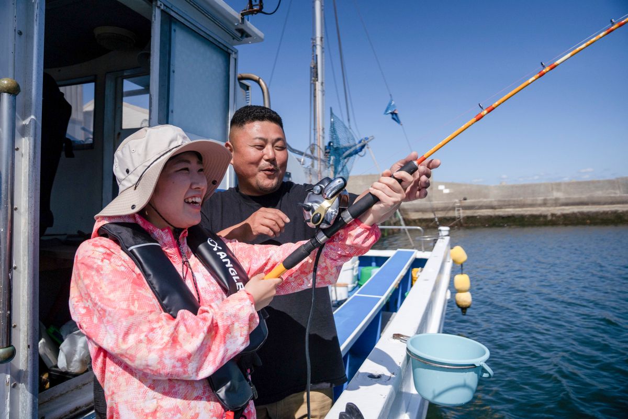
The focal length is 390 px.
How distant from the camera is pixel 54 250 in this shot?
3799mm

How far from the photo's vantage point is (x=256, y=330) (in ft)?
5.08

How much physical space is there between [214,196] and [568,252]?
23.9 meters

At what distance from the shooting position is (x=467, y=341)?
273 cm

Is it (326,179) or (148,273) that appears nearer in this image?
(148,273)

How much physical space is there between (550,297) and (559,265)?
6.13 meters

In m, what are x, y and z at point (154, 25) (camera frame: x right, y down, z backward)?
(-1.28, -1.47, -3.09)

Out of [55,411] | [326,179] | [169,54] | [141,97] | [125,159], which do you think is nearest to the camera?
[125,159]

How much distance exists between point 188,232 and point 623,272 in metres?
20.0

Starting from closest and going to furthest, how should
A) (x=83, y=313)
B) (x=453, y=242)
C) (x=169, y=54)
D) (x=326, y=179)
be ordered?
1. (x=83, y=313)
2. (x=326, y=179)
3. (x=169, y=54)
4. (x=453, y=242)

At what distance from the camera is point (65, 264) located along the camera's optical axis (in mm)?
3652

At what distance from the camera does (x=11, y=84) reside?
69.6 inches

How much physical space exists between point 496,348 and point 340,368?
316 inches

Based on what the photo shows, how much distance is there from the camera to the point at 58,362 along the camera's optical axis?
2.88 metres

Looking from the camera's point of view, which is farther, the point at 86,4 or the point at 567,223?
the point at 567,223

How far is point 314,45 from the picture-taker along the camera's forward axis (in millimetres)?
10938

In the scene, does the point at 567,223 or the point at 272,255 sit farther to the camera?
the point at 567,223

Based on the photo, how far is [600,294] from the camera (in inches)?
519

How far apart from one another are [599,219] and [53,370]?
1516 inches

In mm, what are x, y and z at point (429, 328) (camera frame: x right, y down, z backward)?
(1515, 1549, -5035)

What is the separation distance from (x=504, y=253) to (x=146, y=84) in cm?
2145

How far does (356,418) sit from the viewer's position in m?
1.74

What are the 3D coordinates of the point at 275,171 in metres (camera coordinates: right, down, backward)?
(-0.26, -0.25, -2.53)
